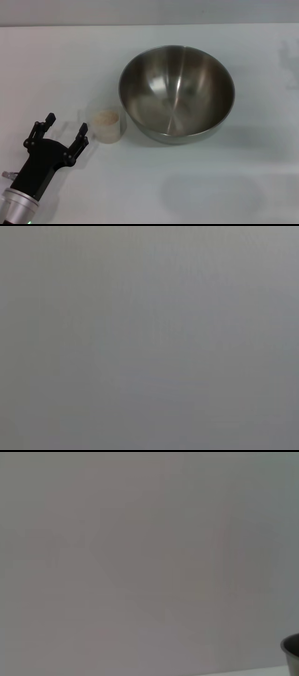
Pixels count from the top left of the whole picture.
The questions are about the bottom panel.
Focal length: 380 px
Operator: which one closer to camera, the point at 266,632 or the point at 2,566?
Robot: the point at 2,566
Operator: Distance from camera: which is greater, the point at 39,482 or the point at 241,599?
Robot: the point at 241,599
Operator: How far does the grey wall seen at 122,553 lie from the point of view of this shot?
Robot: 50.1 cm
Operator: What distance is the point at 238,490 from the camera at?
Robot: 53.4 cm
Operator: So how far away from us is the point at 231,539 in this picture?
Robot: 53.7 cm
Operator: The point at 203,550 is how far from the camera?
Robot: 52.9 cm
